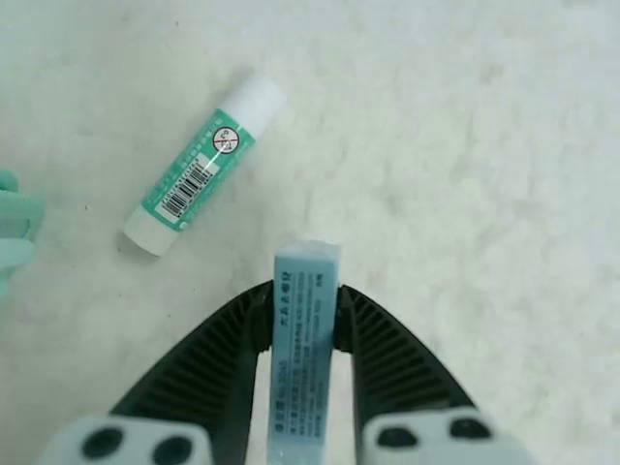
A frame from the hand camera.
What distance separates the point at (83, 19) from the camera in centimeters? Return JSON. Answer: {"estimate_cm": 18.9}
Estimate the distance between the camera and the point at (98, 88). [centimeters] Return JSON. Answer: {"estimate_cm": 18.7}
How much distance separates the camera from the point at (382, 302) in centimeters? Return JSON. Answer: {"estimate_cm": 17.9}
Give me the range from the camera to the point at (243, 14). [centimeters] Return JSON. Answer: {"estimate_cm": 18.7}
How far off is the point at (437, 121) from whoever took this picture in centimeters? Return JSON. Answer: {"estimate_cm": 18.2}
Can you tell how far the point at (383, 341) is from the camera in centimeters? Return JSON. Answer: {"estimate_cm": 10.7}
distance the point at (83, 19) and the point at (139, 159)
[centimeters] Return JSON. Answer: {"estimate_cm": 6.7}
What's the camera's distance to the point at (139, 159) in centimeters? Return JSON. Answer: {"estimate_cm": 18.5}
